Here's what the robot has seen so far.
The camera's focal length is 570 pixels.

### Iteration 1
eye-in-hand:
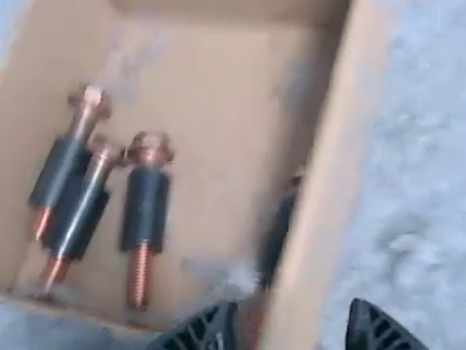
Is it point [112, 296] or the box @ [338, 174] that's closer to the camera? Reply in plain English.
The closer one is the box @ [338, 174].
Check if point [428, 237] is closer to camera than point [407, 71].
Yes.
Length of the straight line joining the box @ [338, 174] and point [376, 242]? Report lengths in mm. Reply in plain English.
About 39 mm, straight-line.
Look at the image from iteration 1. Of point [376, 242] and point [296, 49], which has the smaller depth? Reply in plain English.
The closer one is point [376, 242].

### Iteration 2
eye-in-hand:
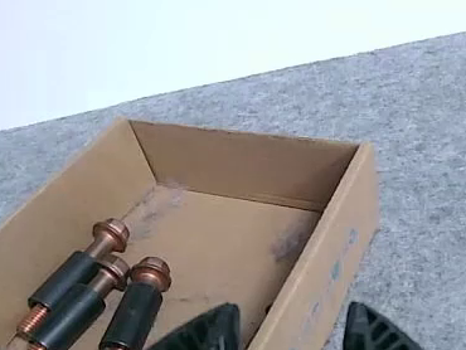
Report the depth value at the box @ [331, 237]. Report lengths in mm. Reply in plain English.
About 237 mm from the camera.

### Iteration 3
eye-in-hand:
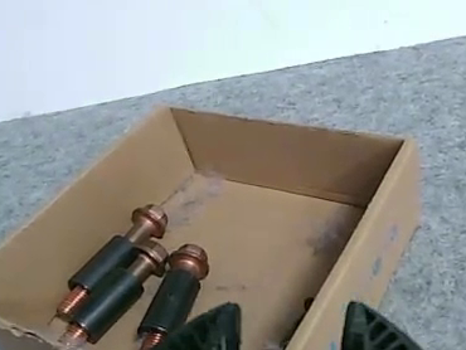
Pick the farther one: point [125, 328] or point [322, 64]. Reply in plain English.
Farther: point [322, 64]
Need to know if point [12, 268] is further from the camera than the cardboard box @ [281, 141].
No.

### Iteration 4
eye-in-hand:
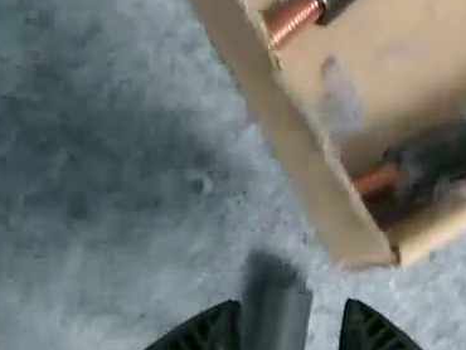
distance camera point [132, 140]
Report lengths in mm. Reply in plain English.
Its depth is about 184 mm.
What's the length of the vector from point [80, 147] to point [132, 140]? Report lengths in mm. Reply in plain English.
Approximately 16 mm.
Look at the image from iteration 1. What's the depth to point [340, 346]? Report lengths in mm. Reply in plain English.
The depth is 209 mm.

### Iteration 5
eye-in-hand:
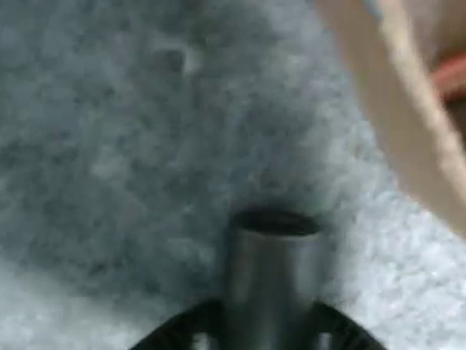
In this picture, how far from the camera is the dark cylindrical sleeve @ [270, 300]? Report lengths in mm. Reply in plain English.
About 108 mm from the camera.

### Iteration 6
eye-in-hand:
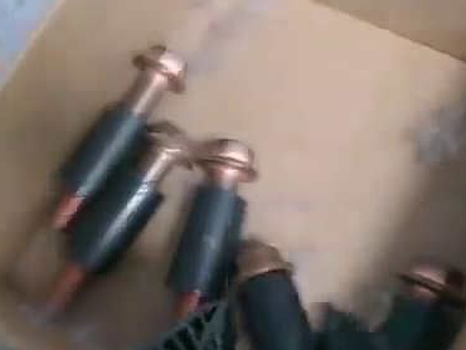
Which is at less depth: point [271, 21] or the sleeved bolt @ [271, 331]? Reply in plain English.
Going with the sleeved bolt @ [271, 331].
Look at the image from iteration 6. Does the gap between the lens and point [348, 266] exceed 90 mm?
Yes.
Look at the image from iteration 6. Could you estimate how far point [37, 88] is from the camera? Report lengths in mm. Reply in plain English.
I'd estimate 190 mm.
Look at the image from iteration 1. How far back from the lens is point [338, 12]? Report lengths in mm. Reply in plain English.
Close to 257 mm.
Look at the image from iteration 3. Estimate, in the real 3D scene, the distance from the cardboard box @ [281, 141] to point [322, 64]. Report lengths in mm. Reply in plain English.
About 179 mm apart.
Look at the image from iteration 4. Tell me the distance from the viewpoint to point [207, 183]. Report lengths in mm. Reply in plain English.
About 185 mm.
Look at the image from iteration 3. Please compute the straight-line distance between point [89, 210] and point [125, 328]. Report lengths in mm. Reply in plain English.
Estimated: 67 mm.
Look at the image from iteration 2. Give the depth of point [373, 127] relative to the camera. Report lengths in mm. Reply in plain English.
Around 381 mm.
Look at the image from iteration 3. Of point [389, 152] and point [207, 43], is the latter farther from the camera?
Yes.
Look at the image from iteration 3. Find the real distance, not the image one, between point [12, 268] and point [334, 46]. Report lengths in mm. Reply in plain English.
They're about 315 mm apart.
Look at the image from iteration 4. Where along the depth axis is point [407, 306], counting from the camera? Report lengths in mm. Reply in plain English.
185 mm.
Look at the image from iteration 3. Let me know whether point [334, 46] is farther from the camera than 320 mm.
Yes.
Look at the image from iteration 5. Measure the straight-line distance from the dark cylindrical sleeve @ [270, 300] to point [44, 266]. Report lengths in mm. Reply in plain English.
Close to 52 mm.
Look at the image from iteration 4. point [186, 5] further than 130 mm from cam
Yes.
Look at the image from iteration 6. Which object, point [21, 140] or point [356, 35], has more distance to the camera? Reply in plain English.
Point [356, 35] is deeper.
